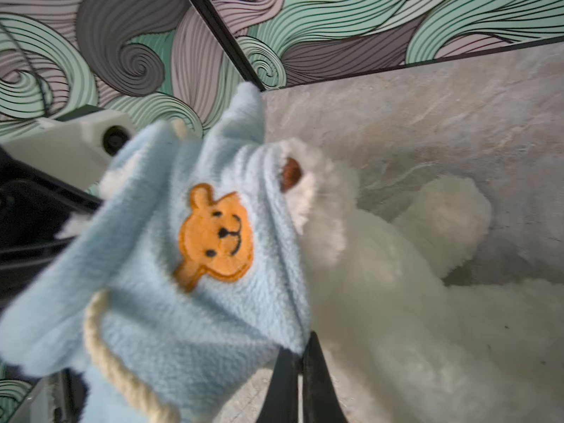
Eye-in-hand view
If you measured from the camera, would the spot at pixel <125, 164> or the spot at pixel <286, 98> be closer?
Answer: the spot at pixel <125, 164>
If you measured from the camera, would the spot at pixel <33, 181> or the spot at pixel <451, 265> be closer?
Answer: the spot at pixel <33, 181>
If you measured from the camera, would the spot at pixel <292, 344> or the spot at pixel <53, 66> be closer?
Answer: the spot at pixel <292, 344>
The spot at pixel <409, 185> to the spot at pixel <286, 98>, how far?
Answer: about 423 mm
